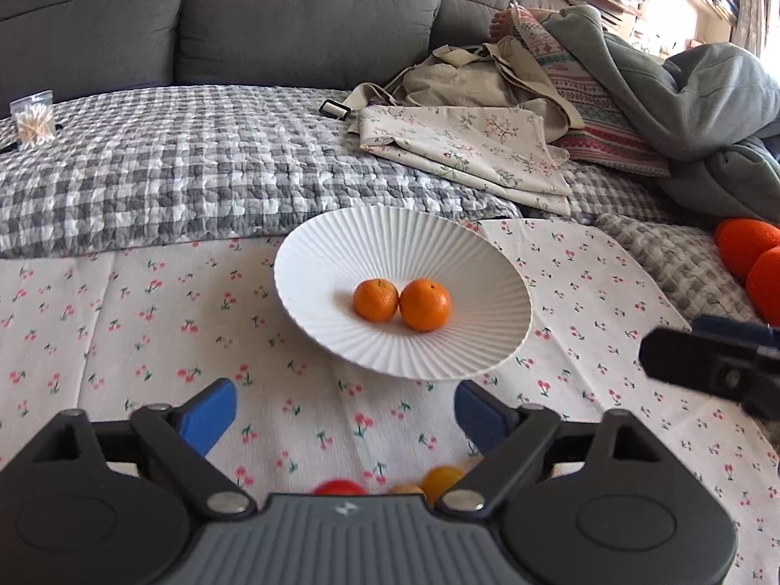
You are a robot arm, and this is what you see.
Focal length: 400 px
Taking the red tomato at (337,485) as the reference, is the white ribbed plate at (343,248) closer or farther from the camera's point of view?
a) farther b) closer
Answer: a
If the small packet is the reference, is the red tomato at (337,485) farther from the camera or closer?
a) closer b) farther
Answer: a
From the camera's view, does the cherry-print cloth at (110,333) sit to the right or to the left of the white ribbed plate at (343,248)?
a) right b) left
Answer: b
When the small packet is moved to the red tomato at (337,485), does it go right or left in the photo?
a) left b) right
Answer: b
With the orange tomato at (426,304) as the destination, does the red tomato at (337,485) travel closer to the camera or farther from the camera?
a) farther b) closer
Answer: a
Judging by the photo, is the orange tomato at (426,304) more to the left or more to the right than the cherry-print cloth at (110,333)?
a) right b) left
Answer: a
